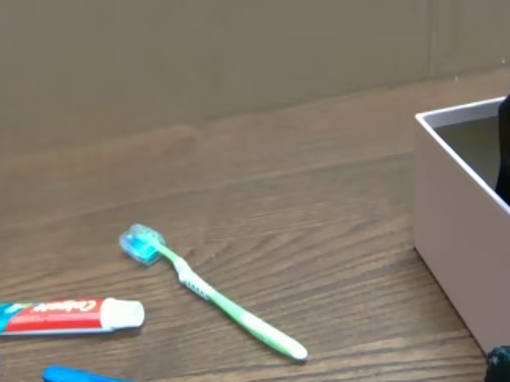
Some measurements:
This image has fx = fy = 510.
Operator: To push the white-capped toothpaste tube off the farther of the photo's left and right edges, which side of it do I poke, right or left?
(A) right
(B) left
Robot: B
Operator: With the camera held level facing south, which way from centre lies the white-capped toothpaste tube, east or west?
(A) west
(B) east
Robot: B
